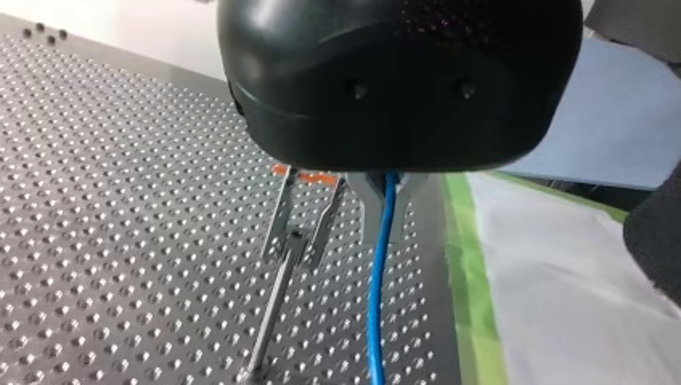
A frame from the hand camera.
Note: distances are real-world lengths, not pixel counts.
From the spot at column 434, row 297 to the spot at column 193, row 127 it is 13 in.
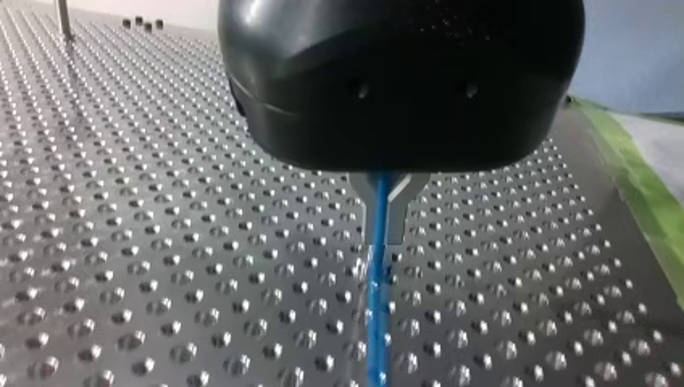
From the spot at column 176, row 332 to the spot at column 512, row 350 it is 5 in.
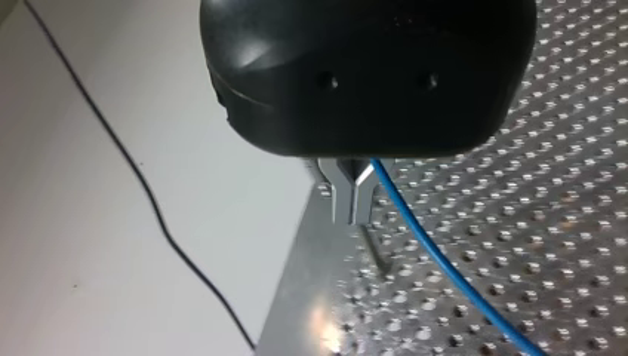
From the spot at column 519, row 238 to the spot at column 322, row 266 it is 6 in.
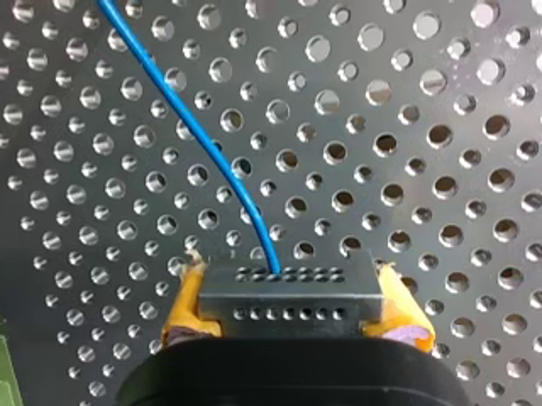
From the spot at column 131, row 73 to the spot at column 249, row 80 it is 2 in.
